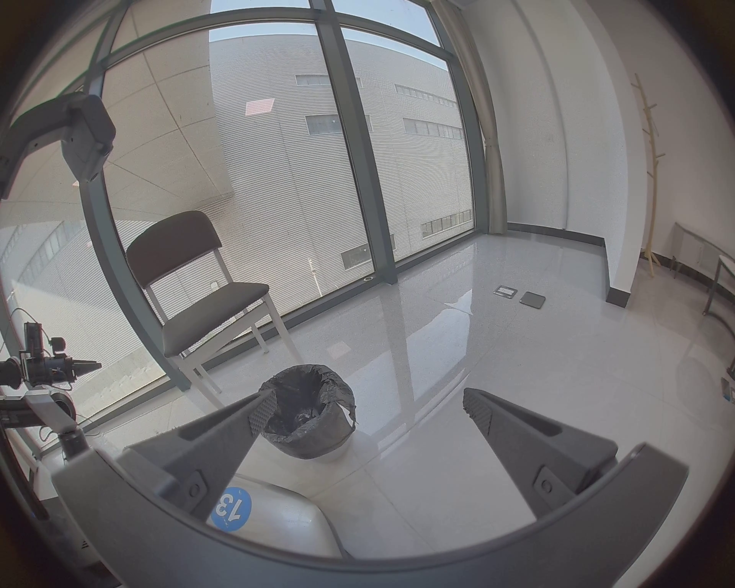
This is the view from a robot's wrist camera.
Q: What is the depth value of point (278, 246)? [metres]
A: 1.078
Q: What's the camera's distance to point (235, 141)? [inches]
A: 30.2
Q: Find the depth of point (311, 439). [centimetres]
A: 36.7
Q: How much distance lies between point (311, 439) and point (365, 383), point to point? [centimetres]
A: 37.9
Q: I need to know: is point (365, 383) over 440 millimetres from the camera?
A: Yes
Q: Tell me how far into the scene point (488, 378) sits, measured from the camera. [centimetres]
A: 61.0
